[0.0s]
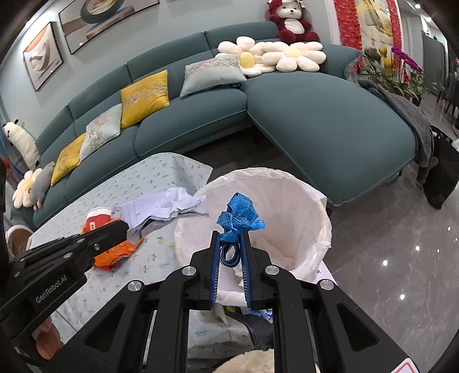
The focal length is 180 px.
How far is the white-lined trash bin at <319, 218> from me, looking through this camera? The camera is 26 cm from the white-lined trash bin at <319, 218>.
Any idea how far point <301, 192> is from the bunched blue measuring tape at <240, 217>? The distance is about 21 cm.
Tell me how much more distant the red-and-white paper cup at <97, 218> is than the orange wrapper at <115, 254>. Looks like 5 cm.
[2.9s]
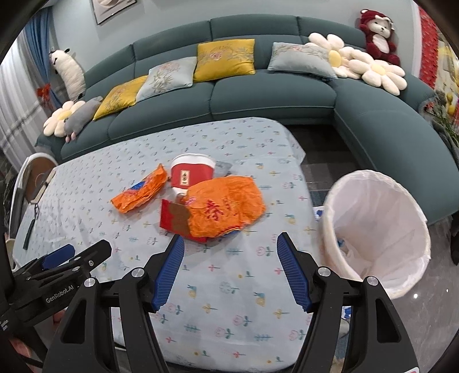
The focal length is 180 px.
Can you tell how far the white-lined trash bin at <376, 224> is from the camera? The depth is 32 cm.
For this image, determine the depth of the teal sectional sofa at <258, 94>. The camera is 80 cm from the teal sectional sofa at <258, 94>.
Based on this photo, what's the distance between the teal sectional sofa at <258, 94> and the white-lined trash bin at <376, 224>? Roughly 78 cm.
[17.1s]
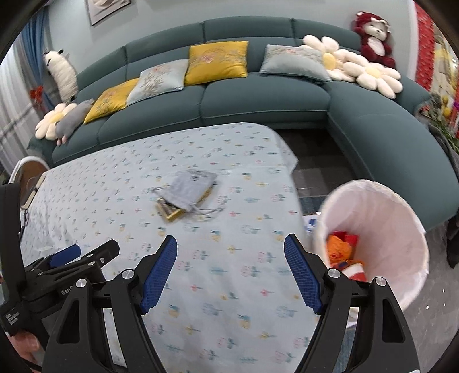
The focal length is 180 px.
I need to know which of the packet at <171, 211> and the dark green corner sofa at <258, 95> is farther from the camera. Looks like the dark green corner sofa.
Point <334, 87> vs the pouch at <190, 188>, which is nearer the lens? The pouch at <190, 188> sits closer.
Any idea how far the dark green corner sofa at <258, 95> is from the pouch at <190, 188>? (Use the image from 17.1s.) The distance is about 70 cm.
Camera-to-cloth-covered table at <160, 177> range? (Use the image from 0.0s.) 46 cm, roughly.
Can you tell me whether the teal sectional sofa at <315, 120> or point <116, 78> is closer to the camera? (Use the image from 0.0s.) I'd say the teal sectional sofa at <315, 120>.
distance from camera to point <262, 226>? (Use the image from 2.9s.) 28 cm or so.
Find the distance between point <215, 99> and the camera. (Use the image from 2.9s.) 83 cm from the camera.
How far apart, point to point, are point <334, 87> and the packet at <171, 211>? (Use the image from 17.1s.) It's about 108 cm.
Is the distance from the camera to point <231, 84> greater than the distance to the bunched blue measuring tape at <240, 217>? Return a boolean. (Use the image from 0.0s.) true
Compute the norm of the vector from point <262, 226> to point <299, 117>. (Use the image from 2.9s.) The distance is about 81 cm.
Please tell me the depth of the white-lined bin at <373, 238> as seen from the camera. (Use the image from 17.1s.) I'd estimate 31 cm.
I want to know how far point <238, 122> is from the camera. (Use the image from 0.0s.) Around 96 cm.
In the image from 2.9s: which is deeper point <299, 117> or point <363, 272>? Point <299, 117>.
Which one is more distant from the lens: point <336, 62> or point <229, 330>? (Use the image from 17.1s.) Point <336, 62>, I'd say.
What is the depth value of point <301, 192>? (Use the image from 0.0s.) Roughly 30 cm.
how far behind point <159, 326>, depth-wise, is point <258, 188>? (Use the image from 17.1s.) Something like 14 cm.
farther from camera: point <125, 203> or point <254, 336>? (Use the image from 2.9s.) Point <125, 203> lies farther out.
